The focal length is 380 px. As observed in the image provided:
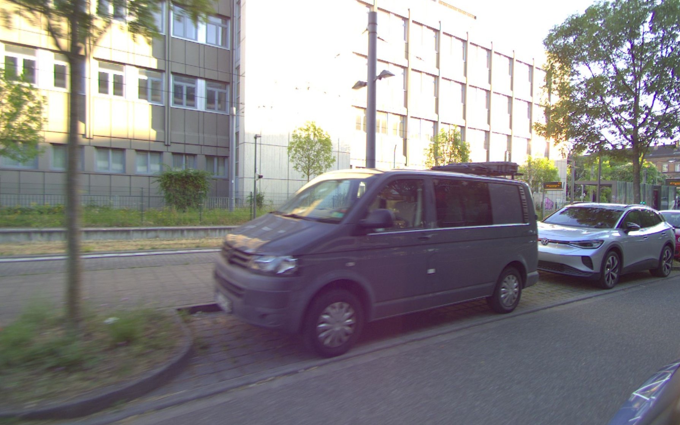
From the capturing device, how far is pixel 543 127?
38.9 ft

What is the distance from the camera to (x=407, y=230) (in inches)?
167

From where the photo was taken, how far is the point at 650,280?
26.3 feet

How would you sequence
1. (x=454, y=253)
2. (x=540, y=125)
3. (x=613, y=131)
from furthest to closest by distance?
(x=540, y=125)
(x=613, y=131)
(x=454, y=253)

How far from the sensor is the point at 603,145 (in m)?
11.1

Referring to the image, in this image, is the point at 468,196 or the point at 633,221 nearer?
the point at 468,196

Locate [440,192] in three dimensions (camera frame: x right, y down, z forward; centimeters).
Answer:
(126, -24, 472)

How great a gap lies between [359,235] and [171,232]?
1380 cm

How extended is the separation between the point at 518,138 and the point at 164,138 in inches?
1628

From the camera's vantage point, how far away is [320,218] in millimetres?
3930

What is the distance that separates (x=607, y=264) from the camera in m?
7.02

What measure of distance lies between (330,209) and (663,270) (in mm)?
8853

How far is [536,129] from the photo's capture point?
1189cm

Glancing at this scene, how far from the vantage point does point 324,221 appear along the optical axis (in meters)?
3.87

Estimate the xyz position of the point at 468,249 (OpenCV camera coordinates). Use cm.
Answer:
(164, 45, 482)

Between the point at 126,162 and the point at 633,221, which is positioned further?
the point at 126,162

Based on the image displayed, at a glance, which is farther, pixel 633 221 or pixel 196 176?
pixel 196 176

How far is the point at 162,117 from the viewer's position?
25.4 metres

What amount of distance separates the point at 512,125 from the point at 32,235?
4776 centimetres

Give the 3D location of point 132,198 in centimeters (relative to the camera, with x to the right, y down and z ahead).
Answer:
(-1353, -86, 2462)

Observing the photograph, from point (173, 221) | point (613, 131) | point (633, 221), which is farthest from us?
point (173, 221)

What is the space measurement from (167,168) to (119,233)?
803 cm

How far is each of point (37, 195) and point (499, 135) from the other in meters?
44.4
